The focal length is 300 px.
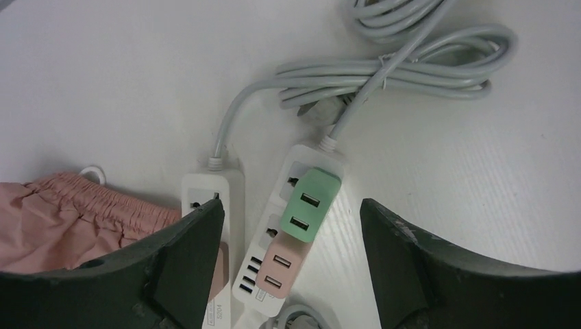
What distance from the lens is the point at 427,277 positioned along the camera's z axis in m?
0.073

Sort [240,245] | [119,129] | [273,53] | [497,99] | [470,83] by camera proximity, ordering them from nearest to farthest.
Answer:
[470,83], [497,99], [273,53], [240,245], [119,129]

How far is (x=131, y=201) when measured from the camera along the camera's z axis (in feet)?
1.002

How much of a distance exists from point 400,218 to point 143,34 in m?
0.297

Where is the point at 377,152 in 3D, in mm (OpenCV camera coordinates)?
(70, -11, 252)

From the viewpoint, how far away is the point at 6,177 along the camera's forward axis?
0.364m

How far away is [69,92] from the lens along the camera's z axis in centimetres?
32.1

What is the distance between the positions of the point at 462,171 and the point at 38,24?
448 millimetres

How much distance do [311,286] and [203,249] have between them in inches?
7.86

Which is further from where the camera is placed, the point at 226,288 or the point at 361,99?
the point at 226,288

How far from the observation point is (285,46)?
257 millimetres

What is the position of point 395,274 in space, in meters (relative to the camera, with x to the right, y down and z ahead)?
(0.032, 0.035, 0.095)

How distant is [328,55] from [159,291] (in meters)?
0.223

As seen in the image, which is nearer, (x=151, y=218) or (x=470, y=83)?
(x=470, y=83)

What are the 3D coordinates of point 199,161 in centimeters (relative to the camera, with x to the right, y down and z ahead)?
(-9.5, -0.4, 29.5)

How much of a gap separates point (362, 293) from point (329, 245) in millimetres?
55

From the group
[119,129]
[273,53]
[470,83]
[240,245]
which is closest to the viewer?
[470,83]

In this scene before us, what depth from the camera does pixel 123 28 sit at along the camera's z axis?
0.293 metres

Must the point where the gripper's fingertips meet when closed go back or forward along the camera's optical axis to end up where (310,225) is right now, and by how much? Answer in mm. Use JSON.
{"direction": "forward", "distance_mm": 45}

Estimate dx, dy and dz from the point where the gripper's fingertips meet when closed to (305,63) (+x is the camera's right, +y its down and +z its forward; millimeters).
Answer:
(10, -96, 77)

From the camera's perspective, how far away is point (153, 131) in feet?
0.995

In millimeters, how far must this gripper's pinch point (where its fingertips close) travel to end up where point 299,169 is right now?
88

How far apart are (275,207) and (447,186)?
0.143m

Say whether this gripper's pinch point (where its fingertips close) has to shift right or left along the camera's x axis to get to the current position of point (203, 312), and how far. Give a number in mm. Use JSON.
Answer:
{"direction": "left", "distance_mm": 33}

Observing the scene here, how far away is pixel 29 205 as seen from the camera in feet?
0.936

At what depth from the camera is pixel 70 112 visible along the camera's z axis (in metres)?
0.325

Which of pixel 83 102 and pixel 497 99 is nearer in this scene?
pixel 497 99
